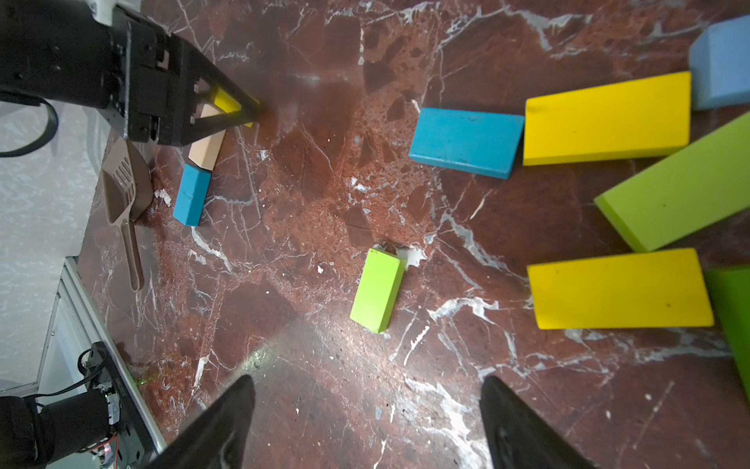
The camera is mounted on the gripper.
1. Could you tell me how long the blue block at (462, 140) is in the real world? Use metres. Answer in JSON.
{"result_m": 0.059}
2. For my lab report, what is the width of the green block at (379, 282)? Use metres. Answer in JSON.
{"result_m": 0.027}
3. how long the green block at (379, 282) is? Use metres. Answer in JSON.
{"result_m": 0.050}
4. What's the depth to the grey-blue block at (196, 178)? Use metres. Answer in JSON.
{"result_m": 0.285}
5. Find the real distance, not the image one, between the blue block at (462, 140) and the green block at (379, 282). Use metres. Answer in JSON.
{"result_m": 0.098}
